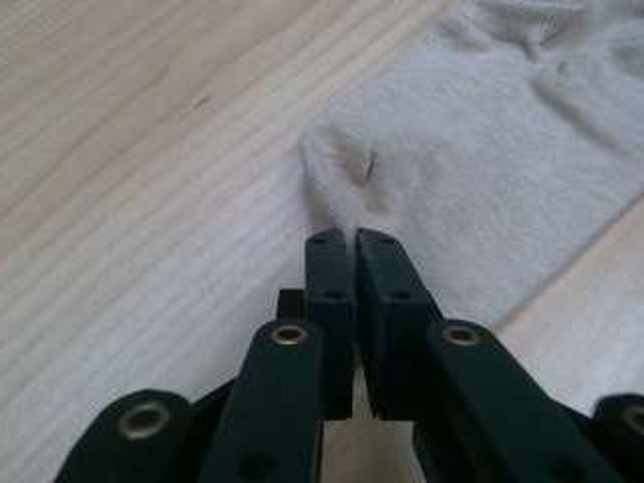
Prompt: As seen in the photo, which lies farther from the camera: the spot at pixel <576, 250> or the spot at pixel <206, 27>?
(A) the spot at pixel <576, 250>
(B) the spot at pixel <206, 27>
Response: B

Prompt: Answer this for the image: the spot at pixel <337, 453> closer to the camera than the spot at pixel <381, 282>?
(A) Yes
(B) No
Response: B

Prompt: How far is the spot at pixel <282, 180> from the spot at pixel <119, 159>?
(A) 5.2cm
(B) 2.9cm
Response: A

Prompt: Please report the distance between the lens and the spot at pixel <282, 180>.
(A) 7.3cm
(B) 13.1cm
Response: B

